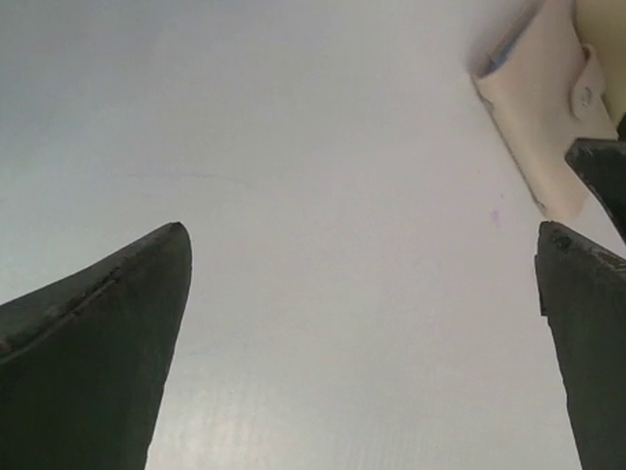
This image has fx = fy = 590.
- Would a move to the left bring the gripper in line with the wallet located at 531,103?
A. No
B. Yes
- A.
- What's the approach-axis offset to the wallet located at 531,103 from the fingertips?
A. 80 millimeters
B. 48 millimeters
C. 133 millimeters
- C.
